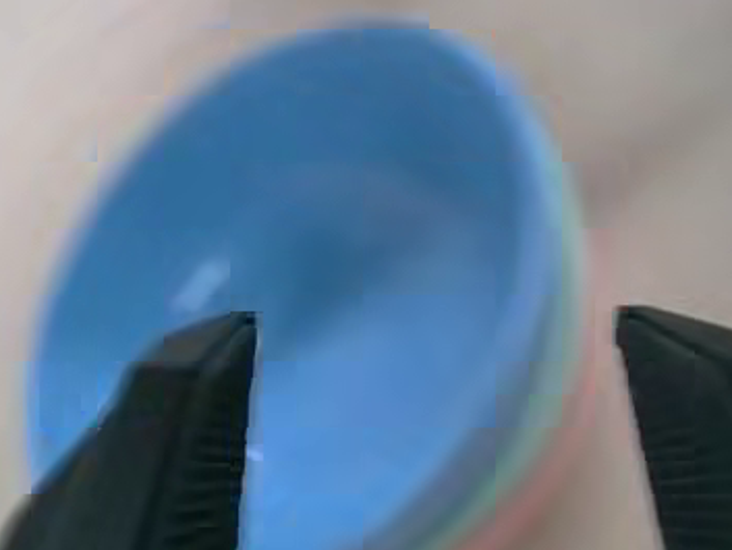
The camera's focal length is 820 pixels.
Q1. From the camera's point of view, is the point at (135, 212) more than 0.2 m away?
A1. Yes

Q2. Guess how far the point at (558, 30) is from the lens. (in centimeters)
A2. Around 26.4 cm

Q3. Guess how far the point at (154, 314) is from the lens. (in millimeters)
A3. Around 249 mm

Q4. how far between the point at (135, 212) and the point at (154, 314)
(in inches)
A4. Around 1.2 in

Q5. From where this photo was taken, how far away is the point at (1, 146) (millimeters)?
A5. Around 386 mm

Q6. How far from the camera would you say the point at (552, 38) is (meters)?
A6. Around 0.263 m

